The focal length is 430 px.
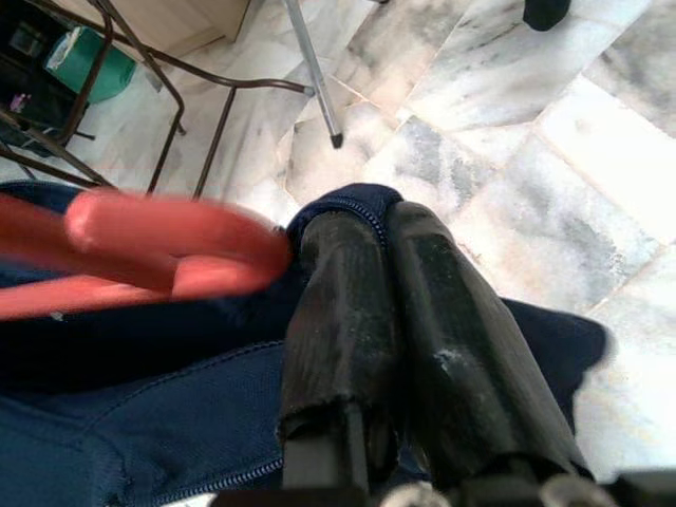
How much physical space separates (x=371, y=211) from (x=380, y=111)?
941mm

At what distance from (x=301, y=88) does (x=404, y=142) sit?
372mm

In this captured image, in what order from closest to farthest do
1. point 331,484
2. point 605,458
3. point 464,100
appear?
point 331,484 → point 605,458 → point 464,100

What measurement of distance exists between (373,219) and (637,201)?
0.698m

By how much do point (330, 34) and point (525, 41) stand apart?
0.569 meters

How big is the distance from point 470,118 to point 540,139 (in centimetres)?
14.7

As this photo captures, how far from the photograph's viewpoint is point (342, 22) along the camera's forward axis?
1.168 m

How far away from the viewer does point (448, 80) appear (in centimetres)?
88.7

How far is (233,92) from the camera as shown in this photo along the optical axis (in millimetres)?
1139

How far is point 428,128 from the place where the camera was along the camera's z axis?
87.7cm

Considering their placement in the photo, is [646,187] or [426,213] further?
[646,187]

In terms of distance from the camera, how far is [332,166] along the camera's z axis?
0.999 m

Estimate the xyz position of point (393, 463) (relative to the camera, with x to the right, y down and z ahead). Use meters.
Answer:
(0.010, 0.038, 0.075)

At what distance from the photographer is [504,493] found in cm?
6.2

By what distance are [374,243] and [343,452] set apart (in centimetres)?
3.4

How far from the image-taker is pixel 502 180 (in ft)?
2.461

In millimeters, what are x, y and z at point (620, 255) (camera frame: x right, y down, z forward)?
(412, 8, 613)

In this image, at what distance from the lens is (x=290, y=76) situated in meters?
1.220

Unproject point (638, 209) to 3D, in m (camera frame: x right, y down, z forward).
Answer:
(0.443, -0.059, 0.620)

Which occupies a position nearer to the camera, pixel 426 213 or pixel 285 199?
pixel 426 213

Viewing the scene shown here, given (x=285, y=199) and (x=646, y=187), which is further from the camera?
(x=285, y=199)

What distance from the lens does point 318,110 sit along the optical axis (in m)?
1.097

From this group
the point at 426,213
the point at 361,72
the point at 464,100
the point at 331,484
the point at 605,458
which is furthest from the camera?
the point at 361,72
